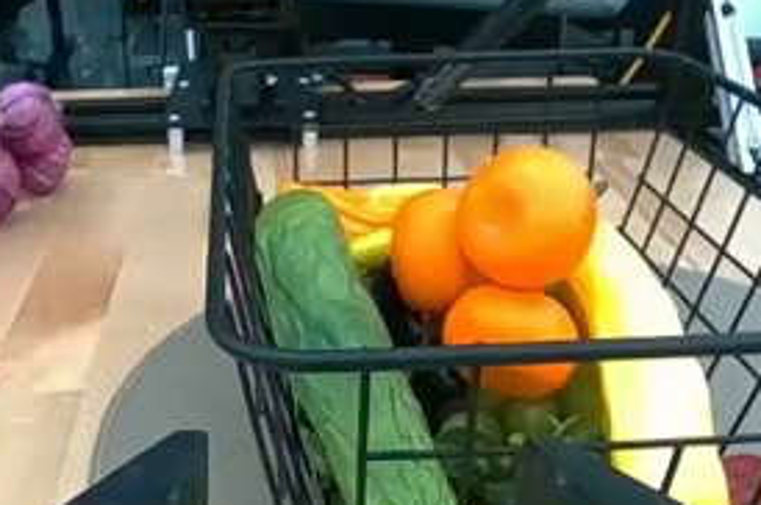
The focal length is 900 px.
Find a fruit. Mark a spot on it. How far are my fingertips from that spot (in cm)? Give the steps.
Where the fingertips would meet: pixel (369, 476), depth ≈ 11.0 cm
Fruit: pixel (529, 212), depth ≈ 28.7 cm
Ahead = object depth - fingertip depth = 28.7 - 11.0 = 17.7 cm
Right of the fingertips ≈ 6.8 cm
Down from the fingertips ≈ -5.3 cm
Distance = √(ahead² + right² + down²) = √(17.7² + 6.8² + (-5.3)²) = 19.7 cm
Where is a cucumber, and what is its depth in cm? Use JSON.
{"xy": [323, 312], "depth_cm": 30.5}
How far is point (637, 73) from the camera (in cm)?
75.0
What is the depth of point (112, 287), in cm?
50.0
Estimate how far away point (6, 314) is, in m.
0.477
